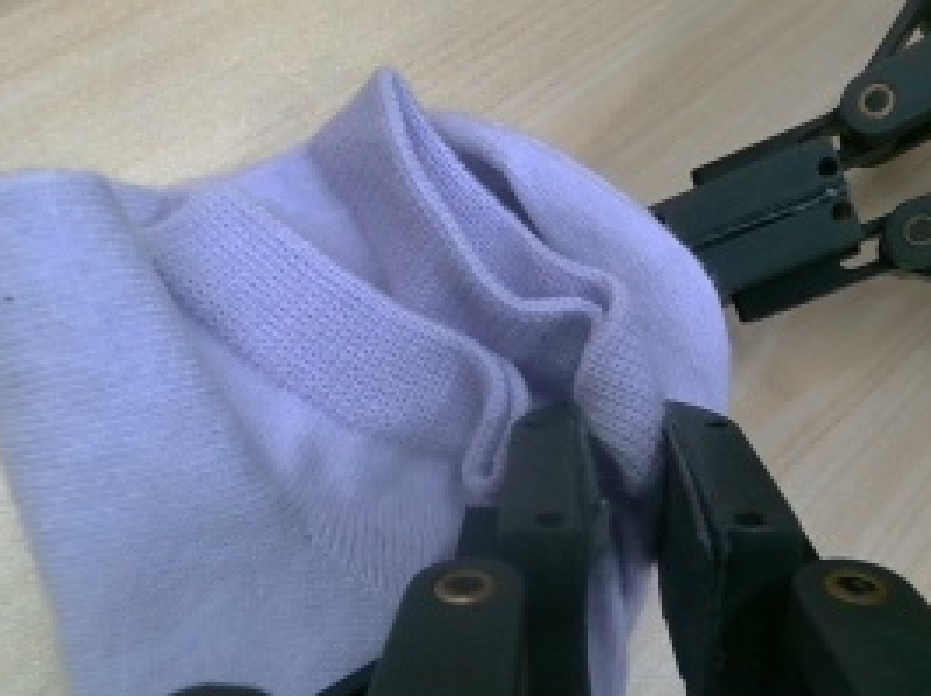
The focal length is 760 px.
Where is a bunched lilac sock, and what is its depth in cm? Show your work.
Location: (309, 368)
Endpoints: (43, 574), (727, 383)
Size in the image = sqrt((727 - 43)^2 + (574 - 383)^2) = 710 px
Physical size ≈ 8.6 cm
Depth = focal length * physical size / size in the image = 760 * 8.6 / 710 = 9.2 cm
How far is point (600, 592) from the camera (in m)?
0.09
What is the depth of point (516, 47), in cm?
14.4
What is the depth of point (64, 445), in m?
0.09
